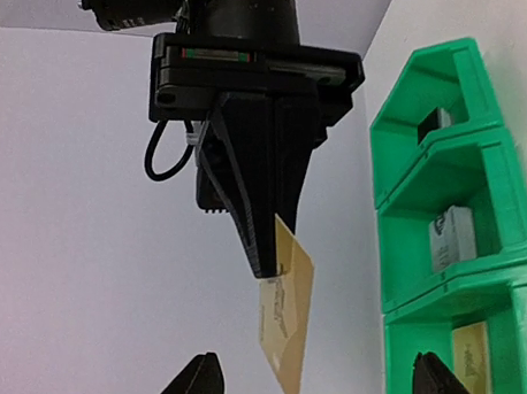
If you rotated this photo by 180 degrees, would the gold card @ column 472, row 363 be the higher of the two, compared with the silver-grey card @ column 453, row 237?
yes
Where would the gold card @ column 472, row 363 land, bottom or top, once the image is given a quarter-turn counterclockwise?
top
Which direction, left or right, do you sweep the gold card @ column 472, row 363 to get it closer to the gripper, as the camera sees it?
left
